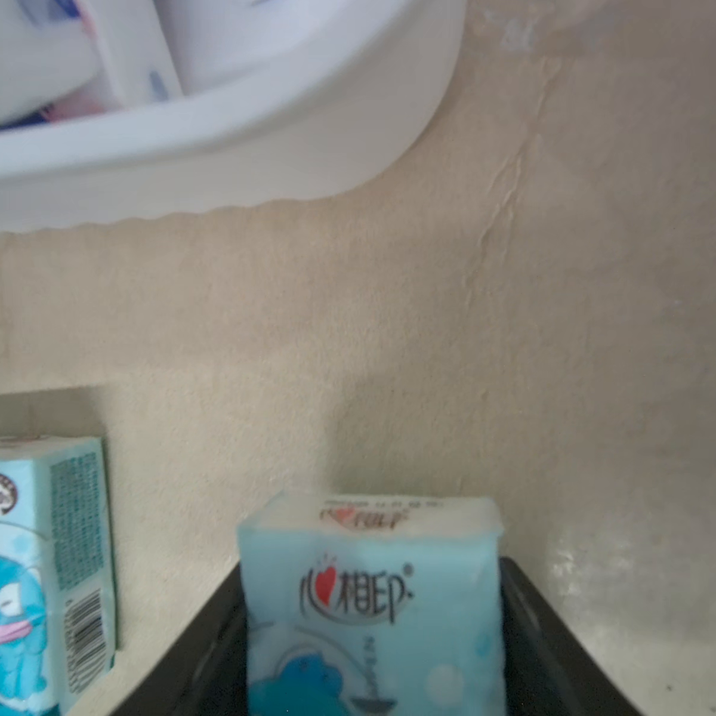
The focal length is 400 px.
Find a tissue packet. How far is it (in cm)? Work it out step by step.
Location: (370, 614)
Edge pixels: (245, 603), (501, 603)
Size in the image = 501 − 245 = 256 px
Real size ≈ 4.9 cm
Distance from the camera = focal length × real size ÷ size in the image = 400 × 4.9 ÷ 256 = 7.7 cm
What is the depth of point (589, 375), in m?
0.107
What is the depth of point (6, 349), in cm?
14.3
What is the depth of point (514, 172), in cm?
10.8
